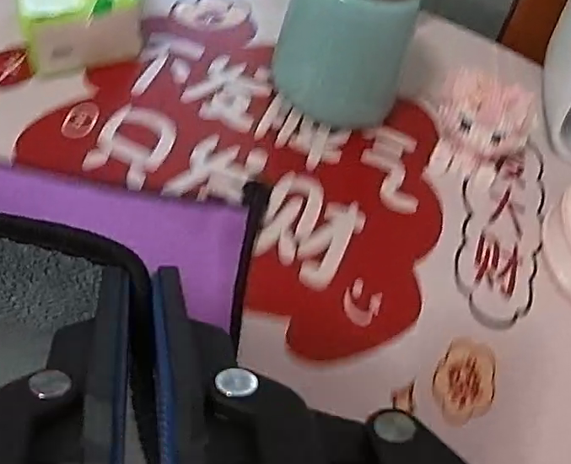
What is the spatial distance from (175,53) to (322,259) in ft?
0.77

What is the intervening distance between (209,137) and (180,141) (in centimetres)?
2.4

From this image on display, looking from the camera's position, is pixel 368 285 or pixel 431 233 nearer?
pixel 368 285

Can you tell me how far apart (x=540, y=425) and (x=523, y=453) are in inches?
1.00

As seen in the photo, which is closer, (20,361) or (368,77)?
(20,361)

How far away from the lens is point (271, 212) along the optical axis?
372mm

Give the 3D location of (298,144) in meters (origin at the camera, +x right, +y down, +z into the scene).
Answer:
(0.011, -0.069, 0.412)

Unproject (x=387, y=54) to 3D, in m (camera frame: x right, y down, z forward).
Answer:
(0.081, -0.127, 0.366)

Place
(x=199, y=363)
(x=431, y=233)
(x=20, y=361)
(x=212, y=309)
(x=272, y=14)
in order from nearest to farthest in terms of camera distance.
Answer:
(x=199, y=363) < (x=20, y=361) < (x=212, y=309) < (x=431, y=233) < (x=272, y=14)

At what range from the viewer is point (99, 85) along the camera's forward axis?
404 mm

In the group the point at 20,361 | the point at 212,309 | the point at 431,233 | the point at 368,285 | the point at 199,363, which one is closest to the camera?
the point at 199,363

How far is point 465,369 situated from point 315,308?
4.59 inches

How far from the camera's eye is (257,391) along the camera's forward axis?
0.08 meters

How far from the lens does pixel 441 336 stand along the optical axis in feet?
1.14

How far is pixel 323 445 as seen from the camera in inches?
2.87

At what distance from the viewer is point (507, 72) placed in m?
0.54

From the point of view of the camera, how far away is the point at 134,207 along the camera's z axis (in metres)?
0.34

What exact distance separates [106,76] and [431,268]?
0.31m

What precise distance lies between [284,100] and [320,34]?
88 millimetres

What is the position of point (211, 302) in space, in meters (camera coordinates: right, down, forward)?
(-0.045, 0.044, 0.321)

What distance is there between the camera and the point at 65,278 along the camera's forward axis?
0.12 meters

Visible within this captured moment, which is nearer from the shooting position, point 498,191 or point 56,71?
point 56,71

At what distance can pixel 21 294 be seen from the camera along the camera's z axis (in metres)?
0.13
